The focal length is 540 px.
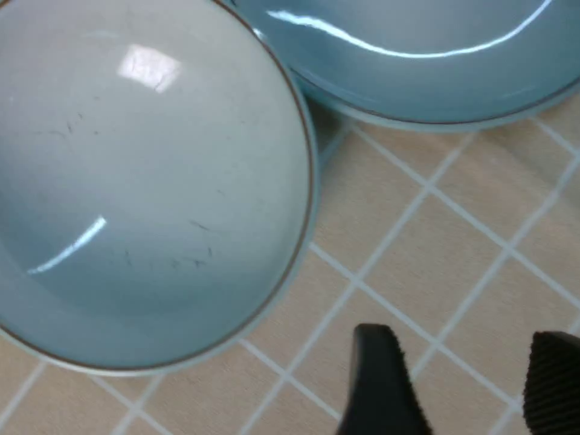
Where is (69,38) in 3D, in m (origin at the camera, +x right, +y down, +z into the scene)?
(-0.083, -0.067, 0.203)

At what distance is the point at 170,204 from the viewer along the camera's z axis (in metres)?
0.214

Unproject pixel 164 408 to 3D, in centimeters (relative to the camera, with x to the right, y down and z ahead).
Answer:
(-5.0, 7.6, 21.5)

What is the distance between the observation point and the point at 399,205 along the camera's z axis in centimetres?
21.9

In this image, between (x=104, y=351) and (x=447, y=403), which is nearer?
(x=104, y=351)

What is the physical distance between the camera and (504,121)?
0.203m

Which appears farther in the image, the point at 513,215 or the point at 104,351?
the point at 513,215

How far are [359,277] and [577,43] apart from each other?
0.383 feet

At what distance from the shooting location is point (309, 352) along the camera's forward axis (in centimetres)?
21.8

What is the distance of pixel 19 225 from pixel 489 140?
182 mm

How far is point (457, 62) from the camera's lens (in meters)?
0.208

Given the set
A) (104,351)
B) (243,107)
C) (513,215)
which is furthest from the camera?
(513,215)

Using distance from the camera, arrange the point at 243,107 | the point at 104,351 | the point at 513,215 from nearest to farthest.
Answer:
the point at 104,351, the point at 243,107, the point at 513,215

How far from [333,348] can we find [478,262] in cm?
6.7

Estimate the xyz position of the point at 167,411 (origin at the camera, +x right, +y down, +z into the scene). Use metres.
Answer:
(-0.049, 0.078, 0.215)

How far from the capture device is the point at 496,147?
220 mm

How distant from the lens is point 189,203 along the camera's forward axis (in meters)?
0.213

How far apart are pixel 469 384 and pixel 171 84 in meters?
0.166

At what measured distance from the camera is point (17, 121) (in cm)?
20.4

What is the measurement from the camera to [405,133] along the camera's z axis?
0.718 feet

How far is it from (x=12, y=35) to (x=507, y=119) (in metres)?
0.180
